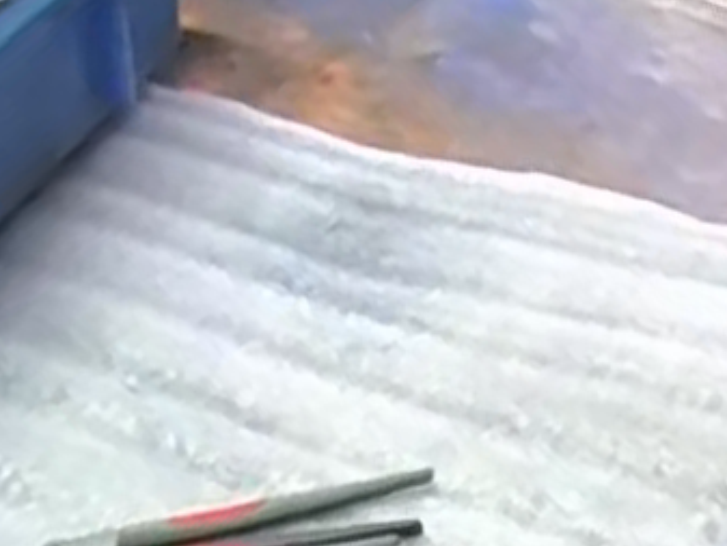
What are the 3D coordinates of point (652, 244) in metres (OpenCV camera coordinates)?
(0.090, -0.009, 0.475)

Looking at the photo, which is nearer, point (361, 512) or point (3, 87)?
point (361, 512)

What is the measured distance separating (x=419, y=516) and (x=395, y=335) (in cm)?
7.0

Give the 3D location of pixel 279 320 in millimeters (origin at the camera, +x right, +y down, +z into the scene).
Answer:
(-26, 14, 466)

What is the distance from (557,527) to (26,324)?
0.171m

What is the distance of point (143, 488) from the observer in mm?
418

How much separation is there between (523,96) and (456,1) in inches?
2.80

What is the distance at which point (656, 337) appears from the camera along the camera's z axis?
44.7 centimetres

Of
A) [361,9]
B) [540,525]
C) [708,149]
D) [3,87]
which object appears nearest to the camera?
[540,525]

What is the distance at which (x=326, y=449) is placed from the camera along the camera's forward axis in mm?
424

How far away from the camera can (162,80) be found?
1.890ft

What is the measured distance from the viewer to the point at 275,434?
16.98 inches

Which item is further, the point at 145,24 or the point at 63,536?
the point at 145,24

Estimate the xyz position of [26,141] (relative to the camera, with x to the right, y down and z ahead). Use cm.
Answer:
(-11.0, -4.3, 50.0)

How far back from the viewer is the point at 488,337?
0.456 meters

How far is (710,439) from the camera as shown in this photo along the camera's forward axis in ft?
1.384

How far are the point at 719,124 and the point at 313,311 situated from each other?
0.171m

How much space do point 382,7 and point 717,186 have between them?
0.539 ft

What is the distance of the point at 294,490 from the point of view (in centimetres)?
41.4

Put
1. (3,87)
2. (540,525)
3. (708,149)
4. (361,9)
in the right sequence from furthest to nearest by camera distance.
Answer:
(361,9), (708,149), (3,87), (540,525)

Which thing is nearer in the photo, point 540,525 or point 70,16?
point 540,525

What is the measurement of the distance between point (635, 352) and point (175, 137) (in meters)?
0.187

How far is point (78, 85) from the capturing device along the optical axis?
0.514 metres
